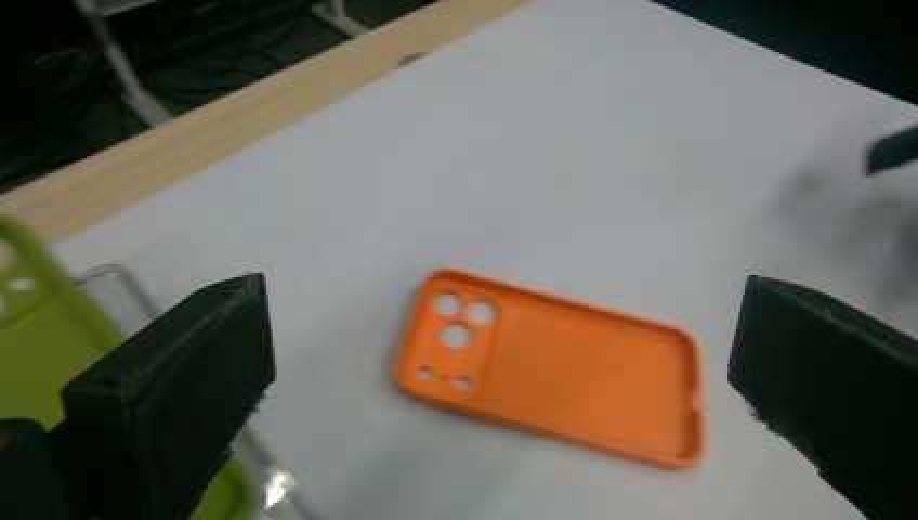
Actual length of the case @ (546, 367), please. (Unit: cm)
around 15.3 centimetres
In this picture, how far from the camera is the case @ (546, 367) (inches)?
around 9.6 inches
